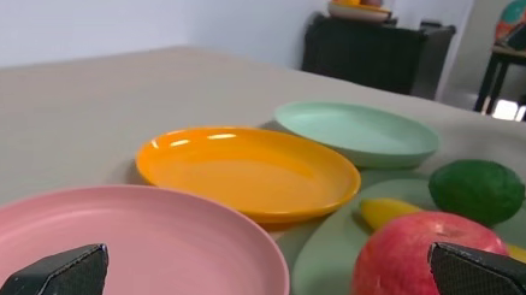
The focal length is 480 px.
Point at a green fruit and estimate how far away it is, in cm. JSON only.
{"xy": [482, 192], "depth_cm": 36.0}
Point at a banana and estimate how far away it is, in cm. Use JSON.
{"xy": [377, 211], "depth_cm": 35.0}
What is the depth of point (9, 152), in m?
0.433
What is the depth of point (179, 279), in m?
0.278
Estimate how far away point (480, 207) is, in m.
0.362
